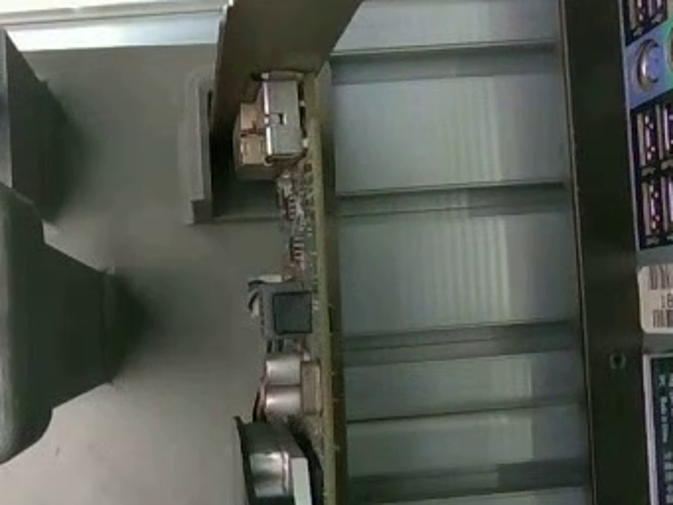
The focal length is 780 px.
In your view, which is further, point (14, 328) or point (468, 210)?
point (468, 210)

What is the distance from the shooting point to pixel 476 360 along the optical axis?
8.88 inches

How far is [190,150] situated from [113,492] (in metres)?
0.10

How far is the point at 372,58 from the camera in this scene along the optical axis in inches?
9.01

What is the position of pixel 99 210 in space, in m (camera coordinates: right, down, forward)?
(-0.065, -0.012, 0.209)

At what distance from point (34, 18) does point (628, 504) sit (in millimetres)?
210

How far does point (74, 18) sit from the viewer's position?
0.22 m

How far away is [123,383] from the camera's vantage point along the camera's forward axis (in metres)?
0.21

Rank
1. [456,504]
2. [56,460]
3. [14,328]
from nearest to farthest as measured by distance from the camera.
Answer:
[14,328]
[56,460]
[456,504]

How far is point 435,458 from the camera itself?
222 mm

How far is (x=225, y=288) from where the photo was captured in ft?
0.70

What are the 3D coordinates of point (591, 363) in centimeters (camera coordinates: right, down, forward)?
(6.7, 3.0, 21.3)

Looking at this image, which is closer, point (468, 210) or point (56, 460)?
point (56, 460)

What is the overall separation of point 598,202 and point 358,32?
80mm

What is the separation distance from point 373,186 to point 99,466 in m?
0.11

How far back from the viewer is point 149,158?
21.3 centimetres

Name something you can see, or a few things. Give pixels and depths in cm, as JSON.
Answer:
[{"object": "gpu", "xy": [300, 450], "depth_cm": 14.1}]

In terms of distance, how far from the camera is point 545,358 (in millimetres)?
228
